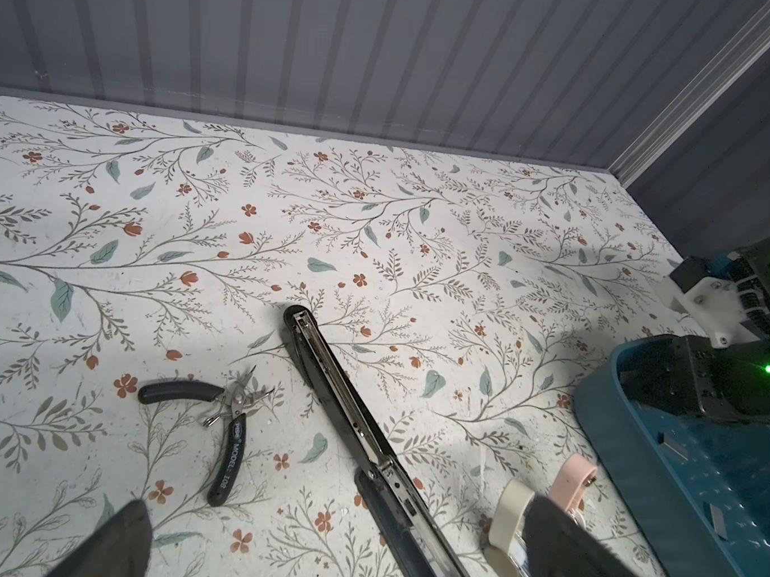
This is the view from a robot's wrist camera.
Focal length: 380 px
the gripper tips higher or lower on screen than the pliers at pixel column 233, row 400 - Lower.
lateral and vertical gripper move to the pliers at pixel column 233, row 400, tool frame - Left: 77 millimeters / down: 106 millimeters.
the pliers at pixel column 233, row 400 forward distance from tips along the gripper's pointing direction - 170 millimeters.
